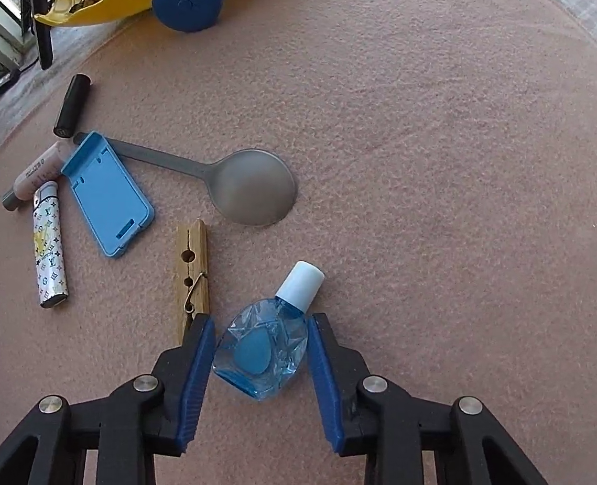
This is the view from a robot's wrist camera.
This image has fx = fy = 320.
depth from camera for the clothespin seen at column 192, row 268
A) 3.4 centimetres B) 6.7 centimetres C) 1.7 centimetres D) 13.3 centimetres
D
the camera and the surface at column 328, row 397 more than 5 centimetres apart?
A) No B) Yes
B
As seen in the photo, which lies farther from the camera: the spoon seen at column 252, row 189 or the black cylinder seen at column 73, row 104?
A) the spoon B) the black cylinder
B
Is the blue disc seen at column 186, row 0 in excess of 7 centimetres from the lens?
A) No B) Yes
B
